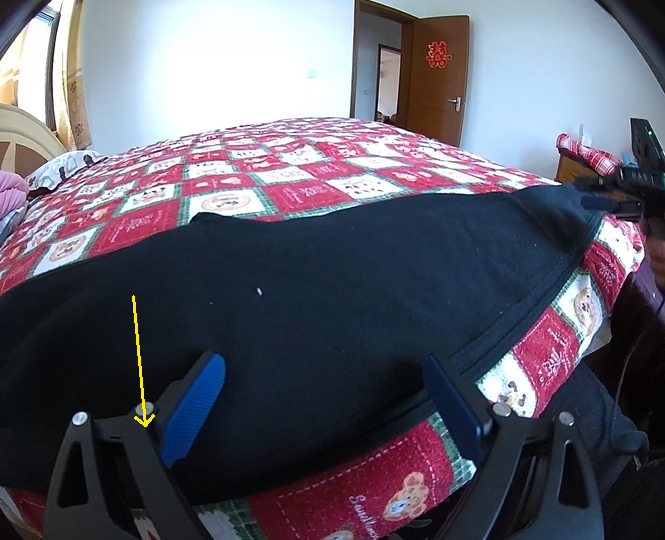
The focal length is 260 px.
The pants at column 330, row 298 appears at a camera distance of 14.4 centimetres.
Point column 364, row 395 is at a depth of 11.0 centimetres.
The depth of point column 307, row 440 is 9.3 centimetres.
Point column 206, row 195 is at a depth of 26.6 centimetres.
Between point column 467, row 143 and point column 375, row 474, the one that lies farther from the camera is point column 467, row 143.
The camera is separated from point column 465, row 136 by 218.0 centimetres.
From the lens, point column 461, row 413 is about 7.0 centimetres away.
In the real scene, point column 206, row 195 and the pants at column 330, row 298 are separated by 21.3 centimetres, point to point.
